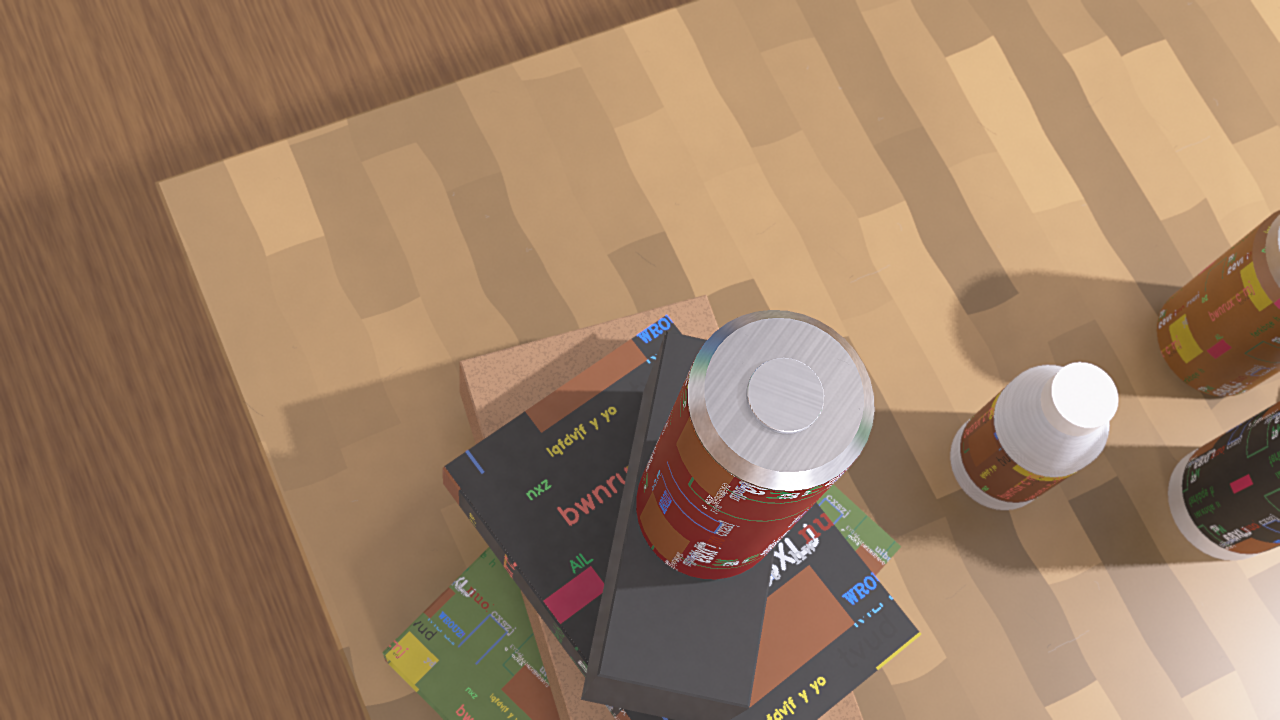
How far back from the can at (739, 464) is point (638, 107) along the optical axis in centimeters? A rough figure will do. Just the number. 38
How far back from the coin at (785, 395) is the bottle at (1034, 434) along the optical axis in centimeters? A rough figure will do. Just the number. 25
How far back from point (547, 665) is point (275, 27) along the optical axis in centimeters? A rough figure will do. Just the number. 99
